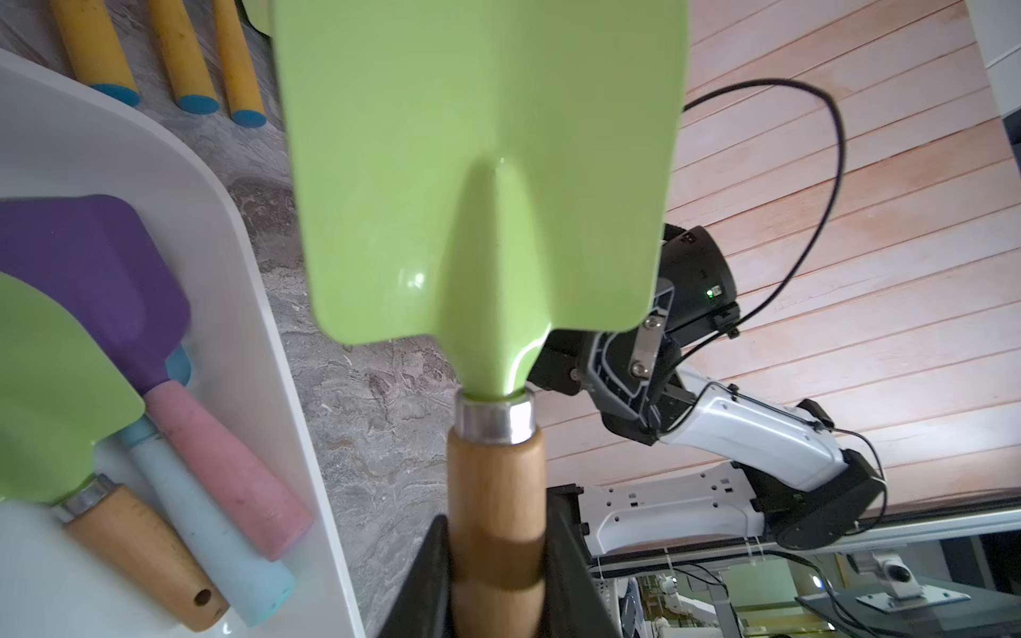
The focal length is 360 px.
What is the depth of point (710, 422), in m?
0.31
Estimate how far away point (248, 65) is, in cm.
29.7
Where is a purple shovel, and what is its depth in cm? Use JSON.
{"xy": [93, 229], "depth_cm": 17.9}
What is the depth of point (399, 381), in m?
0.42
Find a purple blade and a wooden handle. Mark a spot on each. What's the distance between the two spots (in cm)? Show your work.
Purple blade: at (108, 282), depth: about 17.8 cm
Wooden handle: at (508, 532), depth: about 7.0 cm
Gap in the image plane: about 20.7 cm
Depth gap = 17.8 - 7.0 = 10.8 cm
Straight-line distance = sqrt(gap in the image plane^2 + depth gap^2) = sqrt(20.7^2 + 10.8^2) = 23.3 cm
